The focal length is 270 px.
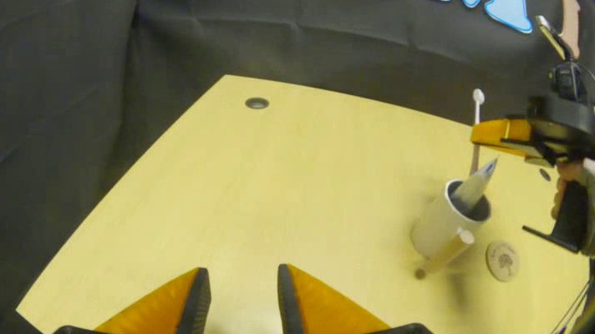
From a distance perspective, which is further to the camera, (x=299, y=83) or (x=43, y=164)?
(x=299, y=83)

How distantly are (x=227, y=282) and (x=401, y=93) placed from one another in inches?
31.17

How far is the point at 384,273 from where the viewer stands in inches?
14.29

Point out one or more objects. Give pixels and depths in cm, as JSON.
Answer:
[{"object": "wooden handle", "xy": [447, 253], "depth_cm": 31.6}]

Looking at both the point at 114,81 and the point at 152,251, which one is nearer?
the point at 152,251

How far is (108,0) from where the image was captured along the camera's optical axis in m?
0.507

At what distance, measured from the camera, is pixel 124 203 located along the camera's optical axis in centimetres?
38.4

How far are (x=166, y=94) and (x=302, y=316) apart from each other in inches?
42.44

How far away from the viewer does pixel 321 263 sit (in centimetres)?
36.8

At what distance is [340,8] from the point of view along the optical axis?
66.1 centimetres

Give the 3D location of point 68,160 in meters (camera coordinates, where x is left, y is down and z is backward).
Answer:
(0.701, -0.018, -0.606)

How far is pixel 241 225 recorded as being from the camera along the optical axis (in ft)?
1.320

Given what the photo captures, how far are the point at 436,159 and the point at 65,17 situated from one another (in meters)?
1.064

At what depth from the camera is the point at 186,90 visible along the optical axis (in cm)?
93.4

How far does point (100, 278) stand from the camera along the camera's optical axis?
0.875 ft

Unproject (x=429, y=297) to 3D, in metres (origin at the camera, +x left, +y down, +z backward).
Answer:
(-0.216, 0.224, -0.330)

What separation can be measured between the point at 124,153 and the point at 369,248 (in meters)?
0.969

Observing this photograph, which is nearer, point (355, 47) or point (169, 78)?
point (355, 47)
